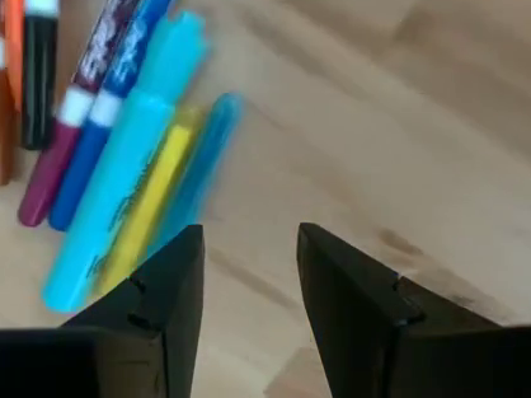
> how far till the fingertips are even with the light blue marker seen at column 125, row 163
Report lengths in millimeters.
Approximately 47 mm.
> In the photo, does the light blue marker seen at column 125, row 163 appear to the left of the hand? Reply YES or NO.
YES
